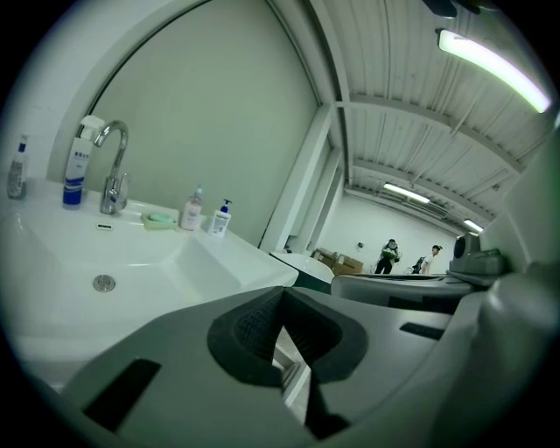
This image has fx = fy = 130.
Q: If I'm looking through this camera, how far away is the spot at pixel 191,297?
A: Looking through the camera, the spot at pixel 191,297 is about 30.4 centimeters away.
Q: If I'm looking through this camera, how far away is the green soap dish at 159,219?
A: Looking through the camera, the green soap dish at 159,219 is about 34.4 centimeters away.
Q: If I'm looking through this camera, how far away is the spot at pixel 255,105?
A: Looking through the camera, the spot at pixel 255,105 is about 73.1 centimeters away.
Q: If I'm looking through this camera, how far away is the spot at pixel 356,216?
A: Looking through the camera, the spot at pixel 356,216 is about 392.0 centimeters away.
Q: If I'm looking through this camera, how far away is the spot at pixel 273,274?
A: Looking through the camera, the spot at pixel 273,274 is about 38.9 centimeters away.
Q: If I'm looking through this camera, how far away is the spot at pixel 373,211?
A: Looking through the camera, the spot at pixel 373,211 is about 373.9 centimeters away.
